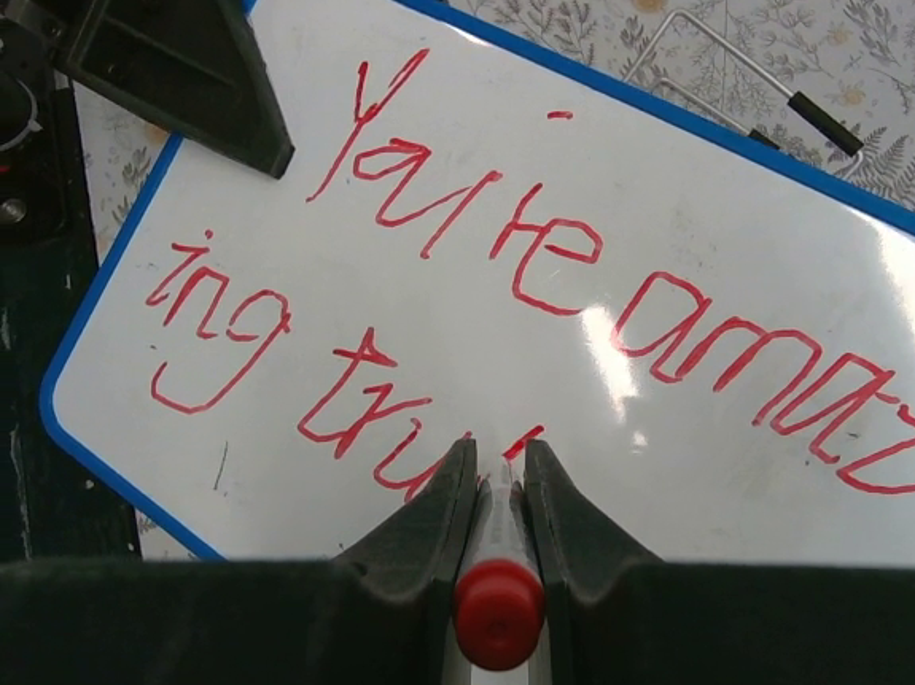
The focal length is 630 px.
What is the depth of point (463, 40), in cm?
20.8
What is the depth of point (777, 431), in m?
0.189
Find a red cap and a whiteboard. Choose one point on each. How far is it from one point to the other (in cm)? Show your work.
Red cap: pixel (500, 596), depth ~ 6.9 cm
Whiteboard: pixel (503, 247), depth ~ 20.4 cm
Offset in the image plane ~ 6.6 cm
Depth offset = 20.4 - 6.9 = 13.5 cm
Total distance = sqrt(offset in the image plane**2 + depth offset**2) = sqrt(6.6**2 + 13.5**2) = 15.0 cm
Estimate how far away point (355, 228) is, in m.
0.213
